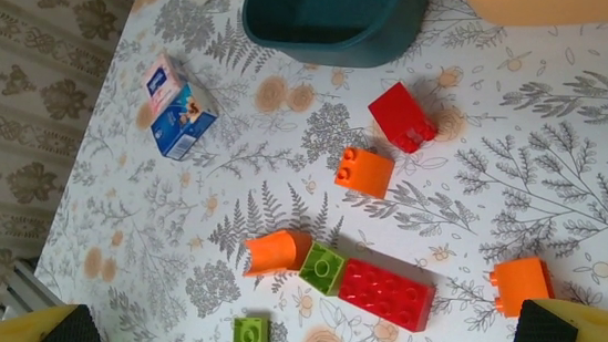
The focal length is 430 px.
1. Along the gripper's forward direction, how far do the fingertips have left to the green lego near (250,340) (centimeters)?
20.3 cm.
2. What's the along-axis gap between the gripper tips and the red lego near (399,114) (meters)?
0.235 m.
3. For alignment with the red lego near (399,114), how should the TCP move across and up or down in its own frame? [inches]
2.9 in to the right, 1.4 in down.
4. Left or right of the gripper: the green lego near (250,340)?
Left.
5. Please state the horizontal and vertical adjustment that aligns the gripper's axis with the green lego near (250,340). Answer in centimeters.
4.4 cm to the left, 23.1 cm down.
